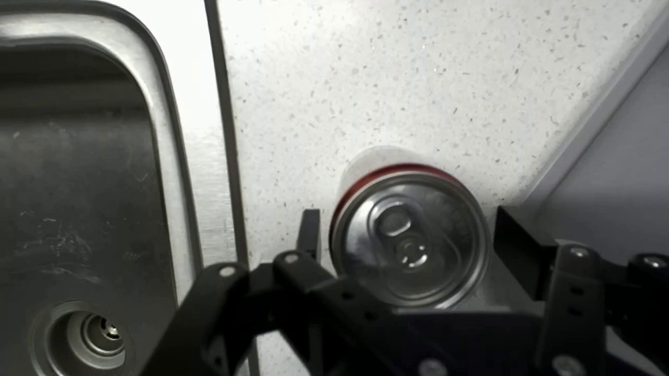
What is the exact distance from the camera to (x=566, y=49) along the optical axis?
218mm

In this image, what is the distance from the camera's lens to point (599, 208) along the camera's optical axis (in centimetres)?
23.2

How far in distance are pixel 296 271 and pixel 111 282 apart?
357 mm

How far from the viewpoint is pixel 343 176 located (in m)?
0.23

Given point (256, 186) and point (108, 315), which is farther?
point (108, 315)

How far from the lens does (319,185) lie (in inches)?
9.25

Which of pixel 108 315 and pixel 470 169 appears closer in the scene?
pixel 470 169

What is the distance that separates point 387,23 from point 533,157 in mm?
117

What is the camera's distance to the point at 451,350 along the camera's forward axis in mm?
85

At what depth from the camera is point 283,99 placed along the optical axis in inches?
8.97

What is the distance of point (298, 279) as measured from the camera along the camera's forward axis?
0.11 meters

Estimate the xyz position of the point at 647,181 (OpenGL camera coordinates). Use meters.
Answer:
(0.185, 0.004, -0.229)

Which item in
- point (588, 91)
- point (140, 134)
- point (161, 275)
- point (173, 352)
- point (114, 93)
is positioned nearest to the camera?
point (173, 352)

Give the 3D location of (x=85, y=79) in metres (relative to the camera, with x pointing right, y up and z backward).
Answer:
(-0.194, 0.084, -0.297)

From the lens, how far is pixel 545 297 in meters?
0.13

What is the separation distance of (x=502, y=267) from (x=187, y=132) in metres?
0.21

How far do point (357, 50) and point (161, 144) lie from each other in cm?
12.8

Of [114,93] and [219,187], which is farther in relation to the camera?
[114,93]

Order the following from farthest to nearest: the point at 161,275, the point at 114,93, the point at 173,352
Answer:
the point at 161,275 → the point at 114,93 → the point at 173,352

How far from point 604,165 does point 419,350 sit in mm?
214

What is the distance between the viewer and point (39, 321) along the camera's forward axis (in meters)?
0.40

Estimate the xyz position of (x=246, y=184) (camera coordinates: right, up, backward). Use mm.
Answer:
(-56, 2, -237)

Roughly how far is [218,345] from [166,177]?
17.0 centimetres
